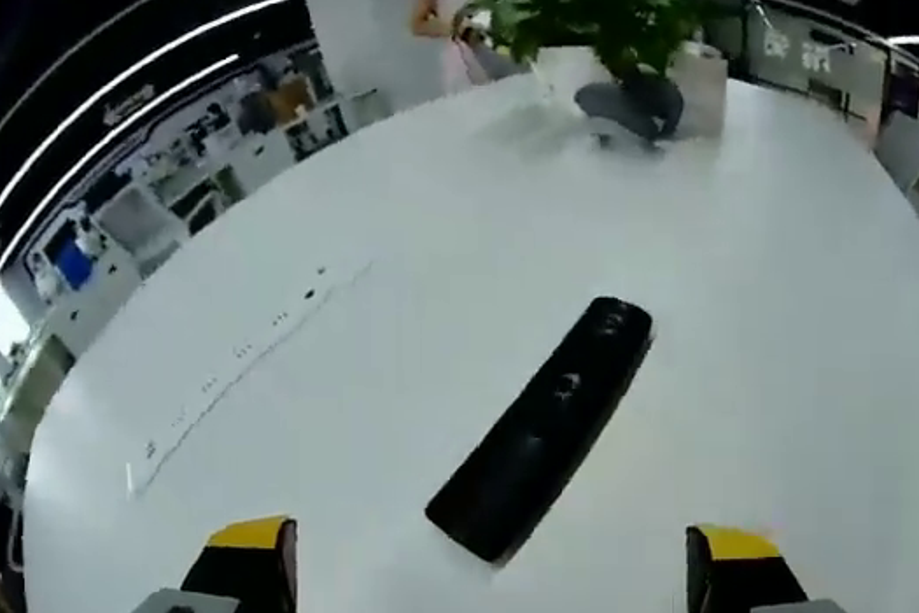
(1) Could you estimate how far the long black remote control at pixel (543,426) is from the camera?
Solution: From the viewpoint of this photo, the long black remote control at pixel (543,426) is 0.167 meters away.
(2) Can you estimate how wide the long black remote control at pixel (543,426) actually is?
Solution: The long black remote control at pixel (543,426) is roughly 0.043 meters across.
(3) Depth estimate for the white table at pixel (795,330), please.
Solution: From where the picture was taken, the white table at pixel (795,330) is about 0.185 meters away.
